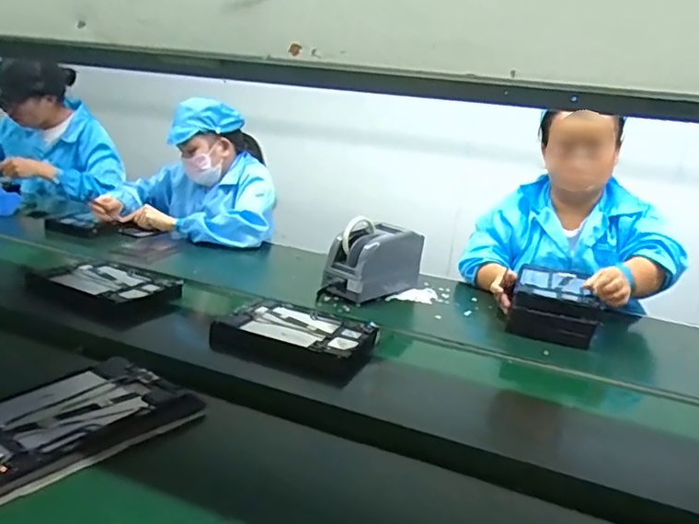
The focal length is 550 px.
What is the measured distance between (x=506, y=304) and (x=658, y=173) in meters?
1.158

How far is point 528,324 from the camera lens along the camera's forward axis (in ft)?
3.240

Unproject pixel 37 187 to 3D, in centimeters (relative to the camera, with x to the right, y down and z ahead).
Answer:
(-108.5, -26.1, 195.9)

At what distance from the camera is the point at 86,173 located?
74.23 inches

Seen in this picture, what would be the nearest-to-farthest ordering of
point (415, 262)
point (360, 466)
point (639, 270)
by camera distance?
point (360, 466)
point (639, 270)
point (415, 262)

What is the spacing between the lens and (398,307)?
115.7cm

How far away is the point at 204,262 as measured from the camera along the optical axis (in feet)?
4.690

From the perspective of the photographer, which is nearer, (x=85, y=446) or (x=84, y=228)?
(x=85, y=446)

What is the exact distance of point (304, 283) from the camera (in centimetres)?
145.9

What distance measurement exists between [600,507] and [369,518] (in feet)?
1.192

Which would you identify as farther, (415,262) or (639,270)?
(415,262)

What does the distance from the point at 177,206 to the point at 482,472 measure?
1368mm

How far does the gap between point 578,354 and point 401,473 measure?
1.361 feet

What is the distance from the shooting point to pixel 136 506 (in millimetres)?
531

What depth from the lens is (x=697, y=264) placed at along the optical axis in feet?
6.087

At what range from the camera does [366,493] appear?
0.810 meters

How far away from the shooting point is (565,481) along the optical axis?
58.2 cm

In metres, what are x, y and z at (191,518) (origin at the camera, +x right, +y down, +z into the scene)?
(-0.148, 0.242, 0.524)

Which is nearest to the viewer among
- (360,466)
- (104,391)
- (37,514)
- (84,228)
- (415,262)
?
(37,514)

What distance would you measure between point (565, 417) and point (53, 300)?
1173mm

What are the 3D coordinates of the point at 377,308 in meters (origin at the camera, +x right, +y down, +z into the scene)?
(0.058, 0.094, 1.110)

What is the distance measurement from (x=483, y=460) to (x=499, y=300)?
0.485 m

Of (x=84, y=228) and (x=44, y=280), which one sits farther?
(x=84, y=228)
